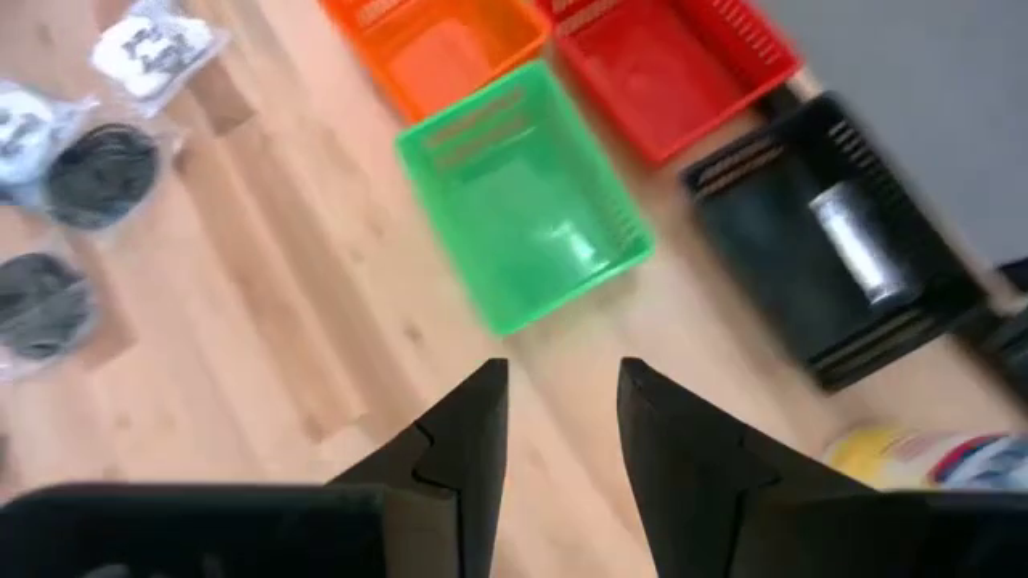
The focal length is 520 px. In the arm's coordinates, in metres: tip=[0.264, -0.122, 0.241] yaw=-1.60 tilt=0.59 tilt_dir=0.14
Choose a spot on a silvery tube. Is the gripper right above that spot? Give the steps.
Silvery tube: at (850, 241)
Going straight down, the gripper lands at: (572, 399)
Offset right in the picture ~ 0.187 m
Offset up in the picture ~ 0.103 m
Picture right, in the arm's axes = (cos(yaw), sin(yaw)) = (cos(-1.60), sin(-1.60)) = (-0.029, -1.000)
Picture up, in the arm's axes = (-sin(yaw), cos(yaw)) = (1.000, -0.029)
Move = offset right * picture right + offset up * picture up = 0.187 * (-0.029, -1.000) + 0.103 * (1.000, -0.029) = (0.098, -0.190) m
Target = tip + move = (0.264, -0.122) + (0.098, -0.190) = (0.362, -0.312) m
Length of the move = sqrt(0.098**2 + (-0.190)**2) = 0.214 m
Lined up (within 0.02 m)? 0.214 >= 0.02, so no
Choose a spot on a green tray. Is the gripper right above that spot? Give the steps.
Green tray: at (522, 203)
Going straight down, the gripper lands at: (572, 399)
Offset right in the picture ~ -0.033 m
Offset up in the picture ~ 0.141 m
Picture right, in the arm's axes = (cos(yaw), sin(yaw)) = (cos(-1.60), sin(-1.60)) = (-0.029, -1.000)
Picture up, in the arm's axes = (-sin(yaw), cos(yaw)) = (1.000, -0.029)
Move = offset right * picture right + offset up * picture up = -0.033 * (-0.029, -1.000) + 0.141 * (1.000, -0.029) = (0.142, 0.029) m
Target = tip + move = (0.264, -0.122) + (0.142, 0.029) = (0.406, -0.093) m
Length of the move = sqrt(0.142**2 + 0.029**2) = 0.145 m
Lined up (within 0.02 m)? 0.145 >= 0.02, so no
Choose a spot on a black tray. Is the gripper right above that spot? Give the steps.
Black tray: at (819, 275)
Going straight down, the gripper lands at: (572, 399)
Offset right in the picture ~ 0.169 m
Offset up in the picture ~ 0.082 m
Picture right, in the arm's axes = (cos(yaw), sin(yaw)) = (cos(-1.60), sin(-1.60)) = (-0.029, -1.000)
Picture up, in the arm's axes = (-sin(yaw), cos(yaw)) = (1.000, -0.029)
Move = offset right * picture right + offset up * picture up = 0.169 * (-0.029, -1.000) + 0.082 * (1.000, -0.029) = (0.077, -0.171) m
Target = tip + move = (0.264, -0.122) + (0.077, -0.171) = (0.341, -0.293) m
Length of the move = sqrt(0.077**2 + (-0.171)**2) = 0.188 m
Lined up (within 0.02 m)? 0.188 >= 0.02, so no
